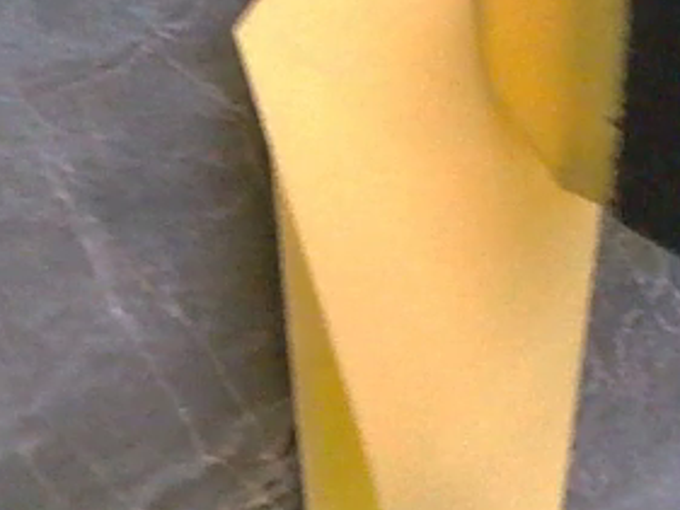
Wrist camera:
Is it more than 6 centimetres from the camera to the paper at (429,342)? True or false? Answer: True.
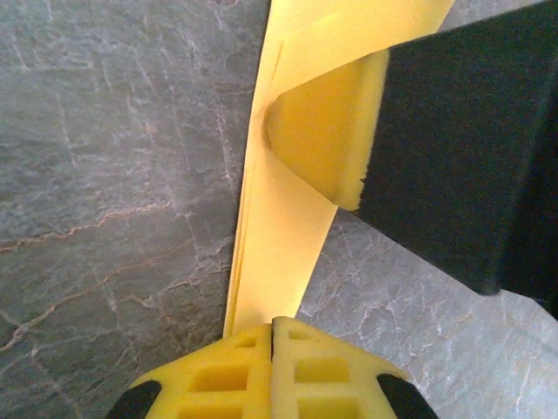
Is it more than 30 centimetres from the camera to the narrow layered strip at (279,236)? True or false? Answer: False.
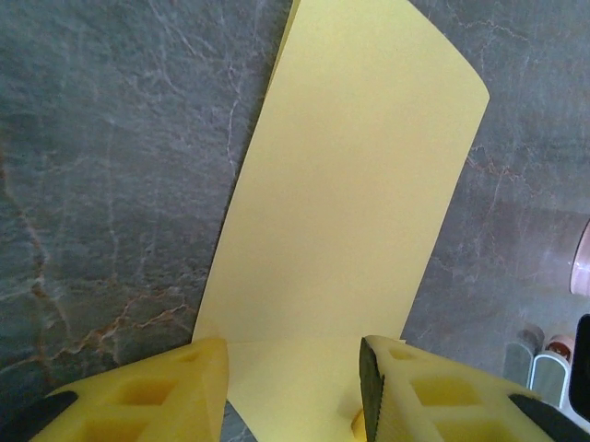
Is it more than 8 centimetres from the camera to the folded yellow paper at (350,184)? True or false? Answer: True.
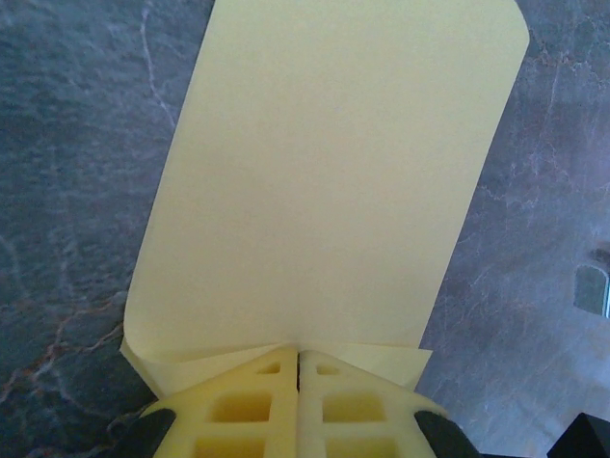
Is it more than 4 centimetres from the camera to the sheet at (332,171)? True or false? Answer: True.
